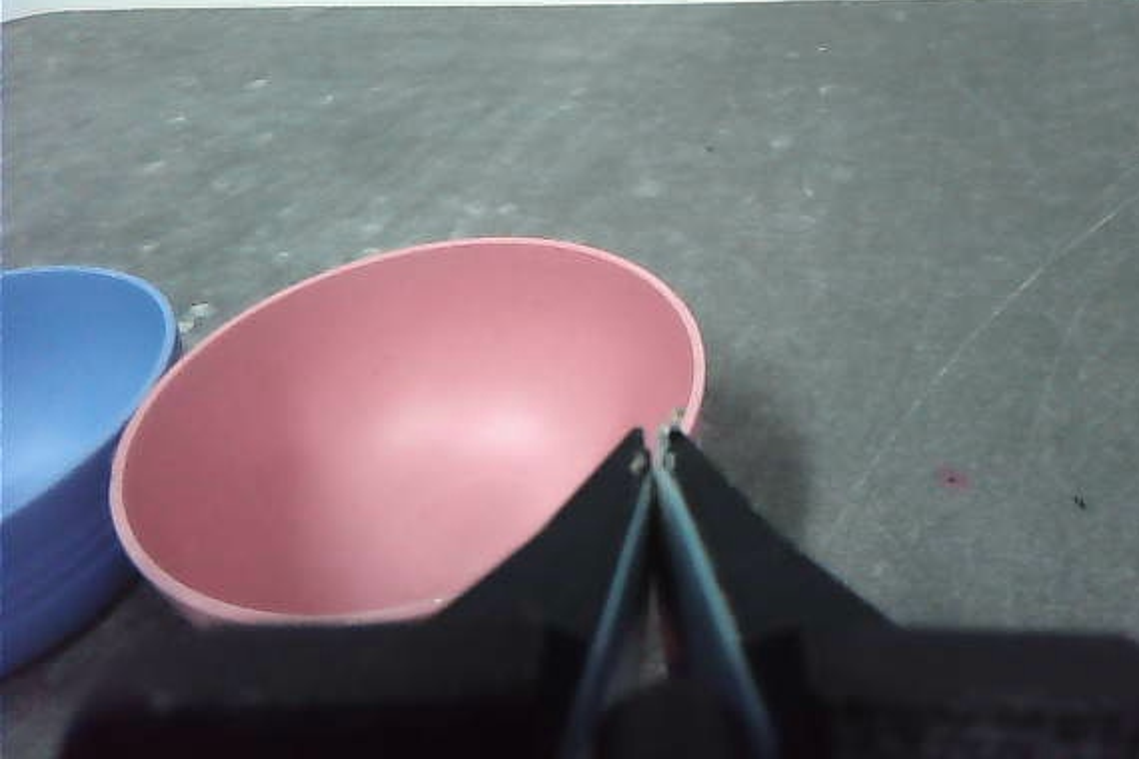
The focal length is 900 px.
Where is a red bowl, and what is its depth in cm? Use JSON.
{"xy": [400, 430], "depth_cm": 28.5}
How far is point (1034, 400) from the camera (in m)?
0.32
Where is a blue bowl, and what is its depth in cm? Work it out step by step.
Position in the image: (60, 400)
Edge pixels: (89, 268), (89, 622)
Size in pixels = 622 - 268 = 354 px
Real size ≈ 11.3 cm
Depth = focal length * real size / size in pixels = 900 * 11.3 / 354 = 28.7 cm
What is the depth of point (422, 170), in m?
0.52
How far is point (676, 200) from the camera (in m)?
0.47
